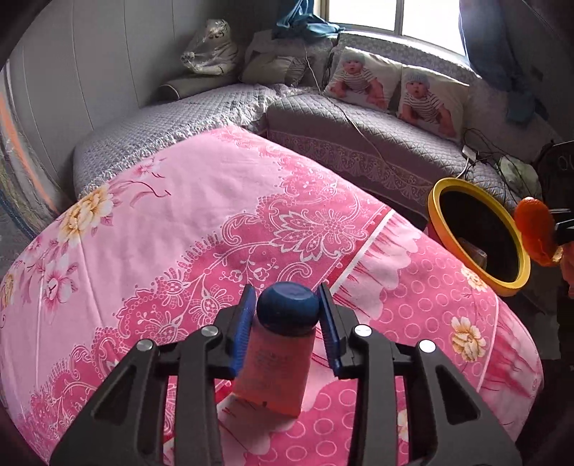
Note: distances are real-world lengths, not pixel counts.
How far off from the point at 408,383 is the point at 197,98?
154.5 centimetres

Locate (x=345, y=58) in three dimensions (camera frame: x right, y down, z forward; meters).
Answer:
(0.352, -1.055, 0.986)

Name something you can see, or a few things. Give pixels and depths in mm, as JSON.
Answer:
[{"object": "smooth pink tube", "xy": [278, 362], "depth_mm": 105}]

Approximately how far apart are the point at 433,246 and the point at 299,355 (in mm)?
208

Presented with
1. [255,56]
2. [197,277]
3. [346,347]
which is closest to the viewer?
[346,347]

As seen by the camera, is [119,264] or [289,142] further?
[289,142]

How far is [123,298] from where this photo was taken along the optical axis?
0.559 feet

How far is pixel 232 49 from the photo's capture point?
1275mm

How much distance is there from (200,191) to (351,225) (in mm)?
191

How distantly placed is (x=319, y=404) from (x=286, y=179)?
0.816ft

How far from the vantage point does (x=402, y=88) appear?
89.2 cm

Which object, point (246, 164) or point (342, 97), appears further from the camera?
point (342, 97)

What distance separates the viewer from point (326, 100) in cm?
100.1

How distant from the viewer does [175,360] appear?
0.064 meters

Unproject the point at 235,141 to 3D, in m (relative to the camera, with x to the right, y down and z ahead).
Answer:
(-0.090, -0.161, 0.355)

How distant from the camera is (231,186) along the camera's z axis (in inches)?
10.73

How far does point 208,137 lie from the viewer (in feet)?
1.225

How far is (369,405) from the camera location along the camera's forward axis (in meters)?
0.044
